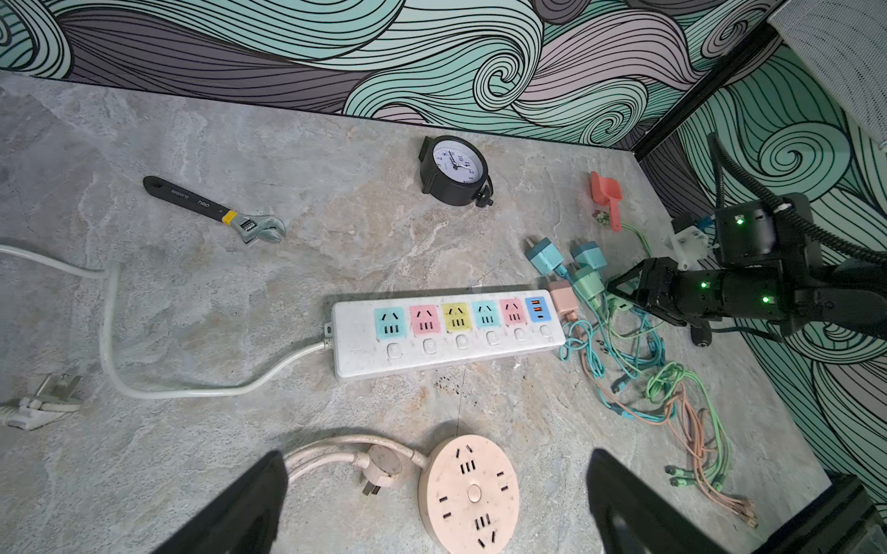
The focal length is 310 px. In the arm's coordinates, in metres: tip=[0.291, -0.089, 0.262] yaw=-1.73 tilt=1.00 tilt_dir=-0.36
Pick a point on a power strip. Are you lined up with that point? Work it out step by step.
Power strip: at (395, 335)
Spot straight below the gripper: (359, 469)
Error right in the image ~ 0.026 m
Error up in the image ~ 0.123 m
Image right, in the arm's axes = (cos(yaw), sin(yaw)) = (cos(-1.73), sin(-1.73)) = (-0.159, -0.987)
Image up, in the arm's axes = (-sin(yaw), cos(yaw)) = (0.987, -0.159)
Move = error right * image right + error up * image up = 0.026 * (-0.159, -0.987) + 0.123 * (0.987, -0.159) = (0.117, -0.045) m
Goal = tip + move = (0.291, -0.089) + (0.117, -0.045) = (0.408, -0.134) m
Distance to move = sqrt(0.117**2 + (-0.045)**2) = 0.125 m
Lined up (within 0.02 m)? 0.125 >= 0.02, so no
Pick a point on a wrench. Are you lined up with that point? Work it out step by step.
Wrench: at (263, 227)
Spot straight below the gripper: (359, 469)
Error right in the image ~ -0.138 m
Error up in the image ~ 0.237 m
Image right, in the arm's axes = (cos(yaw), sin(yaw)) = (cos(-1.73), sin(-1.73)) = (-0.159, -0.987)
Image up, in the arm's axes = (-sin(yaw), cos(yaw)) = (0.987, -0.159)
Move = error right * image right + error up * image up = -0.138 * (-0.159, -0.987) + 0.237 * (0.987, -0.159) = (0.256, 0.099) m
Goal = tip + move = (0.291, -0.089) + (0.256, 0.099) = (0.547, 0.010) m
Distance to move = sqrt(0.256**2 + 0.099**2) = 0.274 m
Lined up (within 0.02 m)? 0.274 >= 0.02, so no
